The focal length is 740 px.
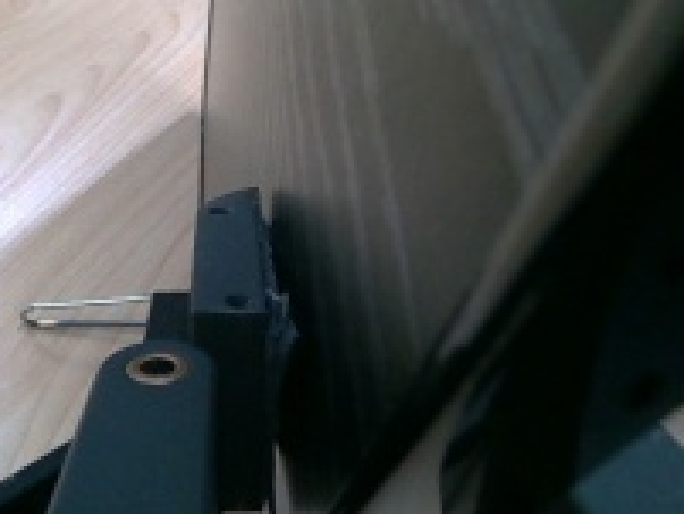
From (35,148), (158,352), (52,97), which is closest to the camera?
(158,352)

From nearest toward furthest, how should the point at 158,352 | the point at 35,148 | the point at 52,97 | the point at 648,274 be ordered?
the point at 648,274 < the point at 158,352 < the point at 35,148 < the point at 52,97

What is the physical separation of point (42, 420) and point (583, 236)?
10.30 inches

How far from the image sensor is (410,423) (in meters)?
0.063

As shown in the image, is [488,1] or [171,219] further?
[171,219]

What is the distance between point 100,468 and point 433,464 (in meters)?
0.028

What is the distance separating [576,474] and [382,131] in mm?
35

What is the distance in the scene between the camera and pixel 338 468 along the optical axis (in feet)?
0.254

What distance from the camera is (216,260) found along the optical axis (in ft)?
0.316

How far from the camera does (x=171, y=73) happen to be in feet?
1.348

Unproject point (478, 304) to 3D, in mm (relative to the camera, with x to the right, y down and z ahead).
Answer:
(9, 3, 53)

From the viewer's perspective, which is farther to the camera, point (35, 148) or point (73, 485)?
point (35, 148)

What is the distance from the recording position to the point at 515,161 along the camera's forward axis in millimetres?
49

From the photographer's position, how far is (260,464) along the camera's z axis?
3.52 inches

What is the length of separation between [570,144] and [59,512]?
0.046m

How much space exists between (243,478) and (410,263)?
0.040m

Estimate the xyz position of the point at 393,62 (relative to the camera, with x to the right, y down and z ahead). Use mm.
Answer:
(5, -19, 72)

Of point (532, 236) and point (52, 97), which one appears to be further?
point (52, 97)

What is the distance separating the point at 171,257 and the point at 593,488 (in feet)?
0.961

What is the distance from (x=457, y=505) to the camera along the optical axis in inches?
2.65

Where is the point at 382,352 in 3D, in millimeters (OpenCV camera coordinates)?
(3, 9, 68)

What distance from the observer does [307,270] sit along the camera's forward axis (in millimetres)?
98

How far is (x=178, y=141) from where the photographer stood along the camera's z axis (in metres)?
0.384
